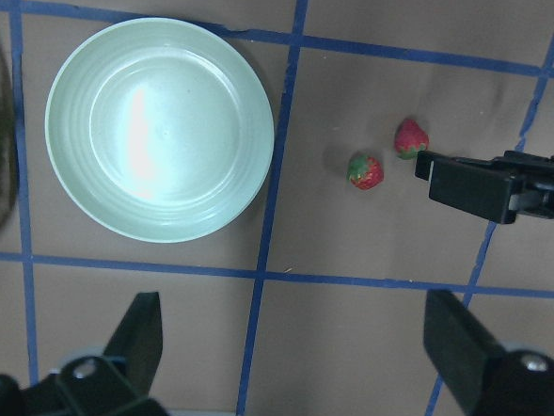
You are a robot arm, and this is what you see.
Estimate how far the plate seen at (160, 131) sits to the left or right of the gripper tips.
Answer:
left 11 cm
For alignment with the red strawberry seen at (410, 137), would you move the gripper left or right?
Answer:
right
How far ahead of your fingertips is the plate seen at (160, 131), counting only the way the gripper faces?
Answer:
25 cm
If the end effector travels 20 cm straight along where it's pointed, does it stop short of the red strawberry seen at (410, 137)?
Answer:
yes
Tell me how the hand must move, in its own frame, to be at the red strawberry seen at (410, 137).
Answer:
right 12 cm, up 4 cm, forward 26 cm
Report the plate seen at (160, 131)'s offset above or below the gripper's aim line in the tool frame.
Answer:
up 4 cm
